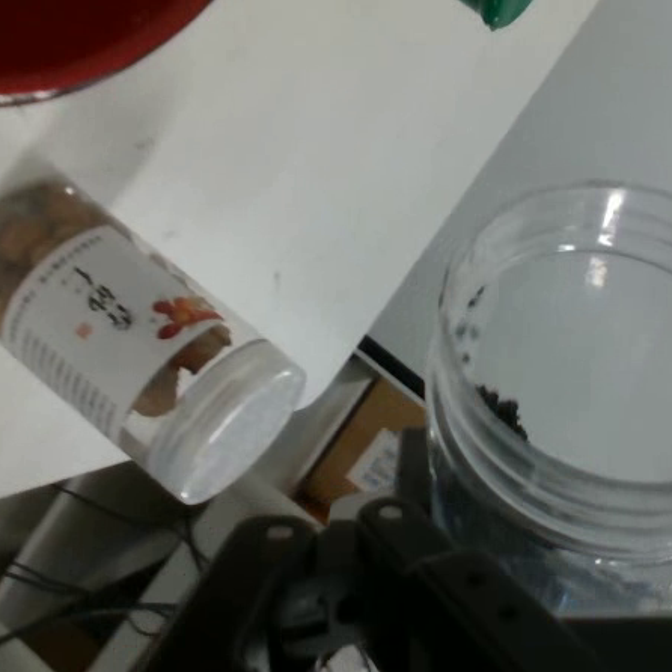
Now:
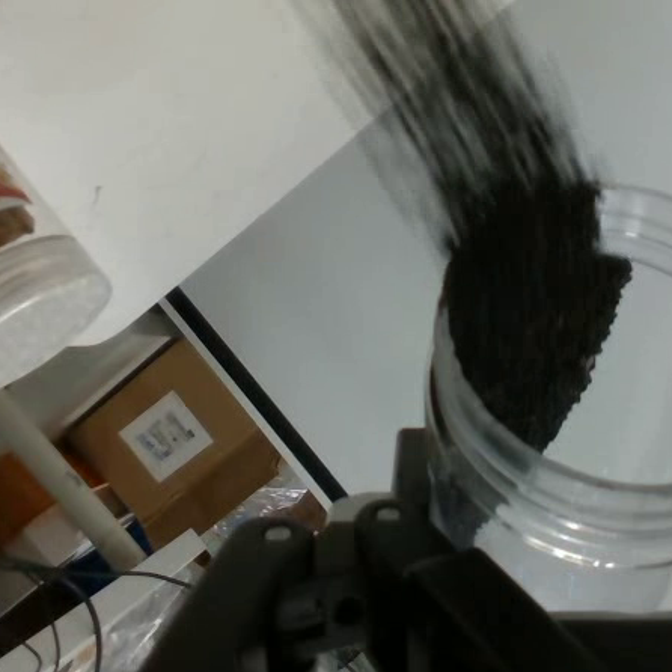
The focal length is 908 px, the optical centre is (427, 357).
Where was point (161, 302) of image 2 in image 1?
[356, 351]
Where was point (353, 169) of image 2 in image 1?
[500, 180]
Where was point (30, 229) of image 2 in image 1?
[228, 341]
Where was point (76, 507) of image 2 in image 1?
hidden
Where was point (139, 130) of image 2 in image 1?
[298, 214]
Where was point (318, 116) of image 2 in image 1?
[454, 149]
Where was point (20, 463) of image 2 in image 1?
hidden
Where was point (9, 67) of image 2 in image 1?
[180, 198]
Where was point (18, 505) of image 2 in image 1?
hidden
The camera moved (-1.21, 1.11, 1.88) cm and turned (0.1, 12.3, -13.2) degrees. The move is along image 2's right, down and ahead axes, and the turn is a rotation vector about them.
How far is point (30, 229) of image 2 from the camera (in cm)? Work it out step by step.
Match in image 1: (228, 341)
Lens distortion: small
With the camera's turn undone = (228, 341) rotated by (-0.1, -12.3, 13.2) degrees = (22, 270)
Parallax in y = 270 - 229 = 41 px
Pixels from centre = 270 - 357 = -87 px
Depth = (focal length × move down - pixels from centre × move ahead) / parallax = (908 × 1.11 - (-87) × 1.88) / 41 = (1007.88 - (-163.56)) / 41 = 1171.44 / 41 = 28.6 cm
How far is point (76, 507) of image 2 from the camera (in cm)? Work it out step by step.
Match in image 1: hidden, so can't triangulate
Depth ≈ 115.8 cm
